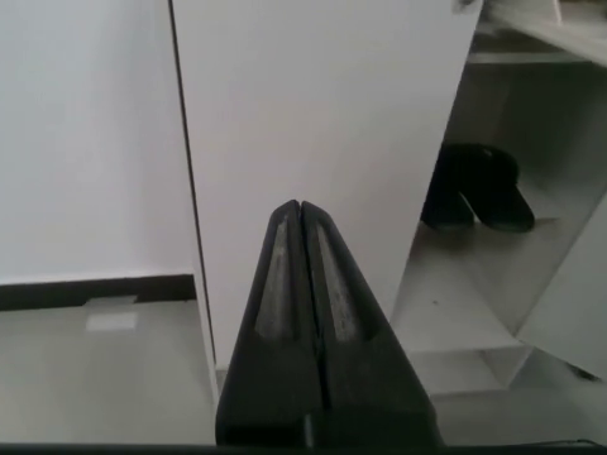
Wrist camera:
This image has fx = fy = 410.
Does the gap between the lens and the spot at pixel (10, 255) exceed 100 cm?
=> nope
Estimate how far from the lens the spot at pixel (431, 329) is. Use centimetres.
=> 62
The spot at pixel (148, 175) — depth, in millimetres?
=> 612
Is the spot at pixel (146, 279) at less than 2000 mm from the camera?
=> yep
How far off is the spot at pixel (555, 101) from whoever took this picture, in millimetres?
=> 543
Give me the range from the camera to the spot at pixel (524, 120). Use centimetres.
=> 60
